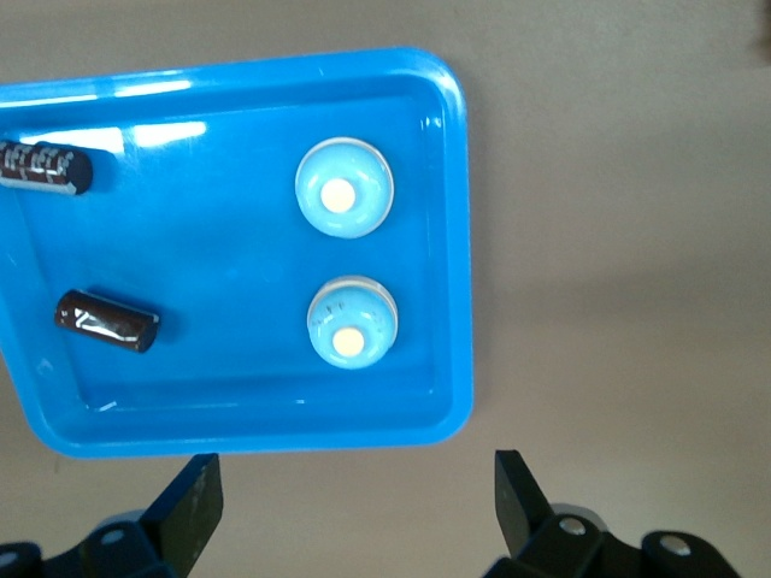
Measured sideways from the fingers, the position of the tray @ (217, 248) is 0.109 meters to the left.
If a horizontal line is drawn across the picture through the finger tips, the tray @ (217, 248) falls above it.
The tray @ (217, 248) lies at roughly 0.330 meters from the camera.
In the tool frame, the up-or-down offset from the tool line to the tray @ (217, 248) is 0.070 meters up.
